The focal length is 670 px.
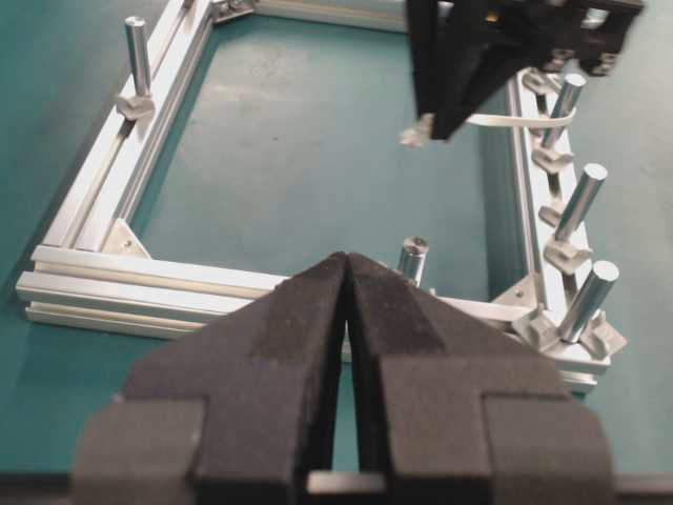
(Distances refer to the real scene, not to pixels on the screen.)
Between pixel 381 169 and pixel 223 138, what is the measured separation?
0.370 ft

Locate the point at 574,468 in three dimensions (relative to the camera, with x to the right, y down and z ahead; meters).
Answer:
(0.025, 0.022, 0.067)

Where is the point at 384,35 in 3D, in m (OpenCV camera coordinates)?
(0.051, -0.183, 0.574)

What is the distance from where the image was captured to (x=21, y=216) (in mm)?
408

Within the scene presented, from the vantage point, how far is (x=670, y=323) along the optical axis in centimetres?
39.1

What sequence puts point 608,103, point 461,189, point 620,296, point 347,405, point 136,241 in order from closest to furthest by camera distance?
1. point 347,405
2. point 136,241
3. point 620,296
4. point 461,189
5. point 608,103

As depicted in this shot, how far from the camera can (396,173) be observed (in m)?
0.459

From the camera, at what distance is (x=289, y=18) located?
1.908ft

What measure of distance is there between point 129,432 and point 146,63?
1.301 feet

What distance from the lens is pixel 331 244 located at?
1.349ft

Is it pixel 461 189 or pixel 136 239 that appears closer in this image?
pixel 136 239

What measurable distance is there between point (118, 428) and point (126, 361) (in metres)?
0.290

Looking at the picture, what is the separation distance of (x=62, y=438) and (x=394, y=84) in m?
0.354

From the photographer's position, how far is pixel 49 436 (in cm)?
31.8

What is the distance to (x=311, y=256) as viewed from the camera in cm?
40.4

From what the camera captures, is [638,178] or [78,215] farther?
[638,178]

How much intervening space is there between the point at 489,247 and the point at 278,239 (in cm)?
13.2

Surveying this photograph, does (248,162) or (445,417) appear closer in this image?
(445,417)

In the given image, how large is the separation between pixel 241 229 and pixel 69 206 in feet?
0.328

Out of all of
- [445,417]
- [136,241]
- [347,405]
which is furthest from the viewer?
[136,241]

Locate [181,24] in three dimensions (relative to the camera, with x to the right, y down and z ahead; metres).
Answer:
(-0.113, -0.176, 0.525)

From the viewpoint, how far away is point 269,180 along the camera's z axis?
0.445 m

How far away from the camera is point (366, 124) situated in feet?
1.614
